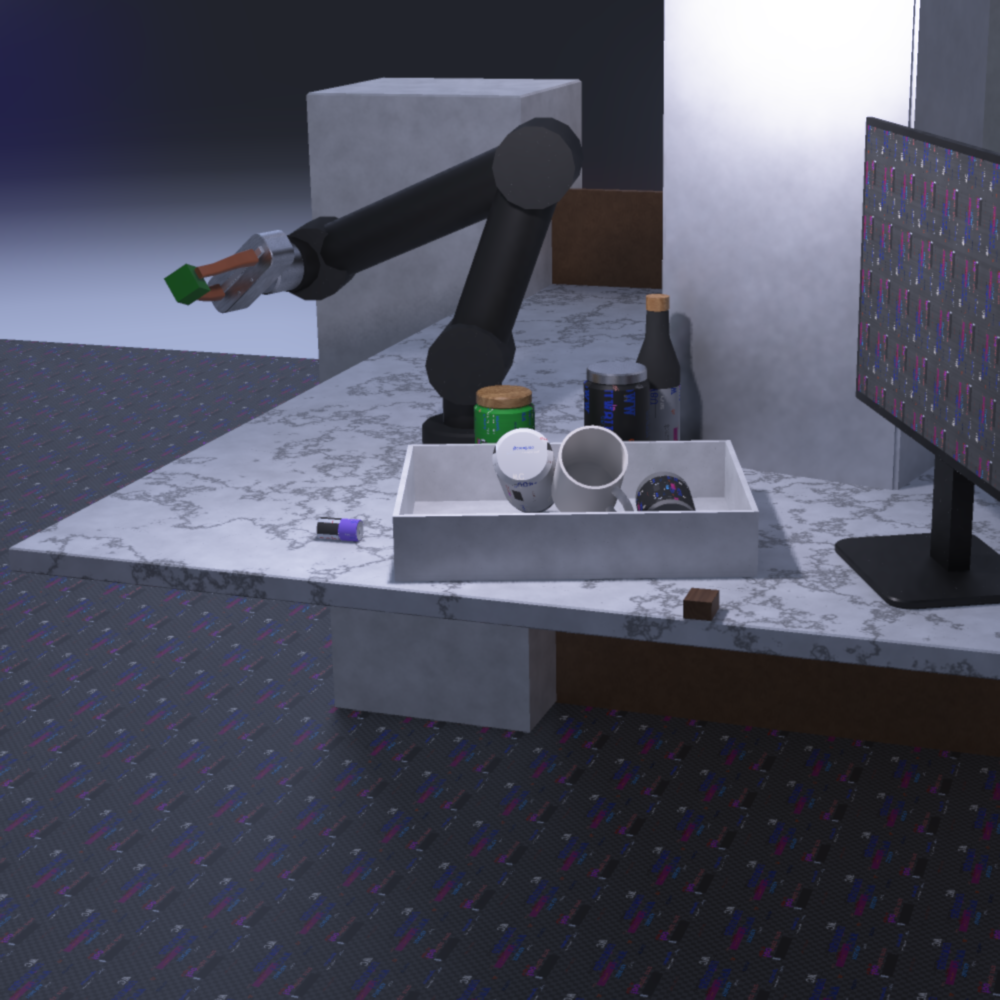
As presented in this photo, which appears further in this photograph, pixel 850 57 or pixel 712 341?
pixel 712 341

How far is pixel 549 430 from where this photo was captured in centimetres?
272.4

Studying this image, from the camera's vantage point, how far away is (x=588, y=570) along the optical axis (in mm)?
2104

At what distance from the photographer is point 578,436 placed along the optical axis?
2.141 m

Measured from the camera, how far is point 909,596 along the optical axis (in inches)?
78.93

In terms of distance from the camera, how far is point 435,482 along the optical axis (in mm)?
2383

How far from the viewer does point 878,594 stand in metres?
2.034

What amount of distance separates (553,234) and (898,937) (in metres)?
1.514

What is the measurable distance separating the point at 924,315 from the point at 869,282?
18.3 centimetres

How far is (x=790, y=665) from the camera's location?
3877 millimetres

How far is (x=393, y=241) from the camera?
268.7 centimetres

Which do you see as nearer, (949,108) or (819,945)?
(949,108)

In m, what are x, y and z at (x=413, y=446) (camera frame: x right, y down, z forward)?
(-0.107, -0.066, 2.369)

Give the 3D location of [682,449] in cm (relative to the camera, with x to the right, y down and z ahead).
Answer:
(22.6, -6.3, 236.7)

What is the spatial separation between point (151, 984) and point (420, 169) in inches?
62.67

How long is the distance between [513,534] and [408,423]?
2.346 feet

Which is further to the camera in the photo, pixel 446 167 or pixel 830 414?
pixel 446 167
